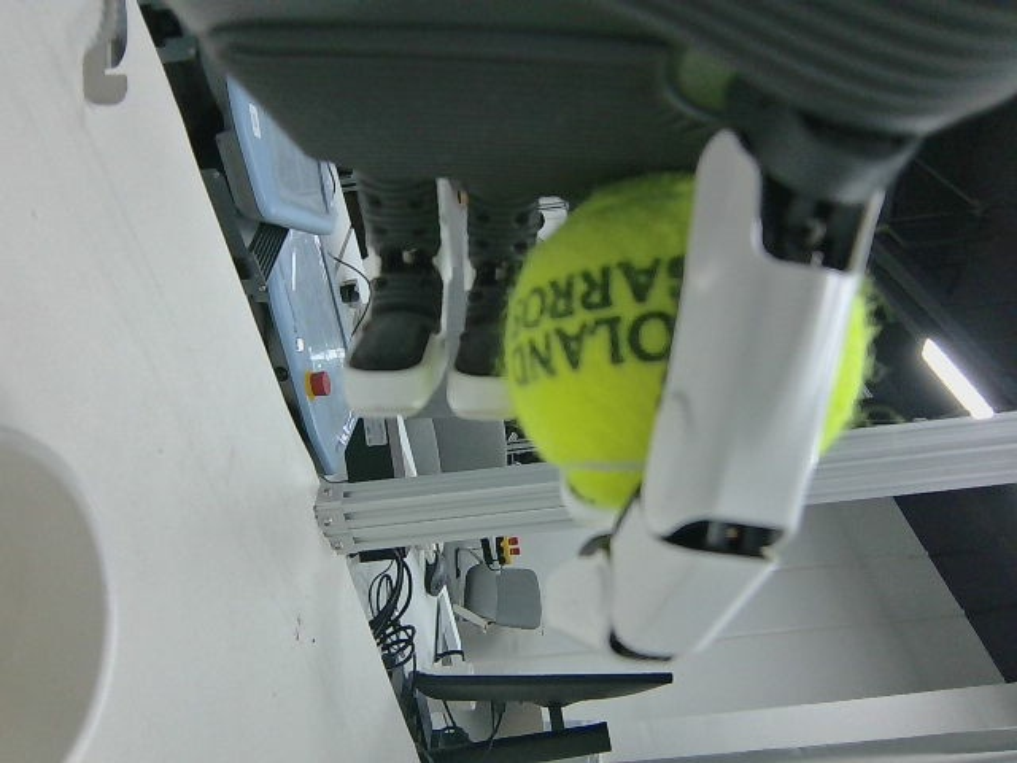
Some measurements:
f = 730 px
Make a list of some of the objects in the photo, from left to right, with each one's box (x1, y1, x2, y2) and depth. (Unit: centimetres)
white cup: [0, 428, 111, 763]; 20.6 cm
red emergency stop button: [305, 370, 331, 399]; 83.4 cm
black computer monitor: [413, 672, 672, 707]; 101.4 cm

